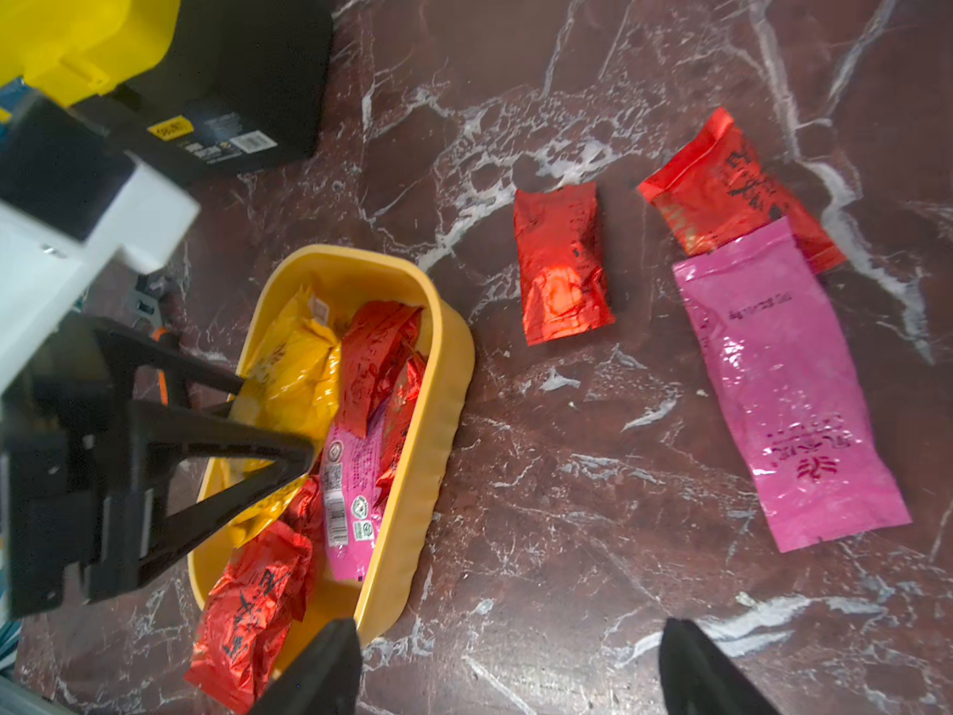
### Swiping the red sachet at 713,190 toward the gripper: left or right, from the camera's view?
left

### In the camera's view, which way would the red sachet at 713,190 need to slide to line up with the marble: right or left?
right

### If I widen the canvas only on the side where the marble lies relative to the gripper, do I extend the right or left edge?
right

